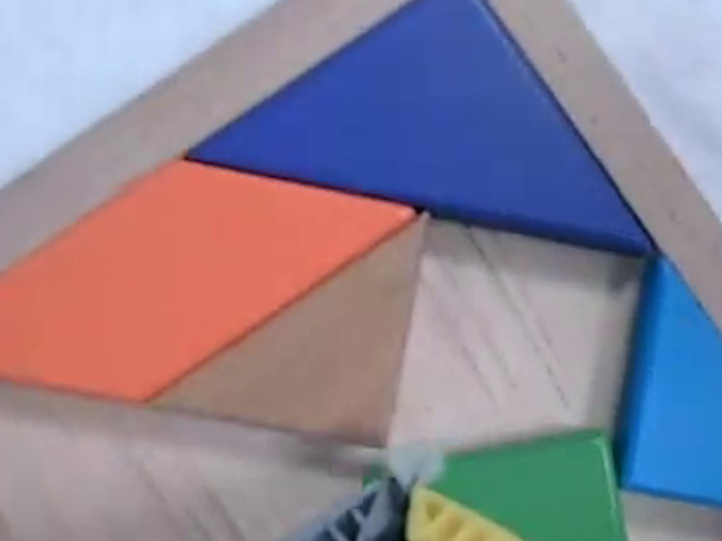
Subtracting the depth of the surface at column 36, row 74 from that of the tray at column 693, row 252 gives -0.9 inches.
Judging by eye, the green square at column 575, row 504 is 4.9 inches from the camera.
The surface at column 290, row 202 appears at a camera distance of 5.1 inches.
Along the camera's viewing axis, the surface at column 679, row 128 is 5.6 inches out.
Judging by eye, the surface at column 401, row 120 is 5.1 inches from the camera.
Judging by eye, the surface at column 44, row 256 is 5.1 inches from the camera.
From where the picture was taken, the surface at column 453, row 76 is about 5.1 inches away.
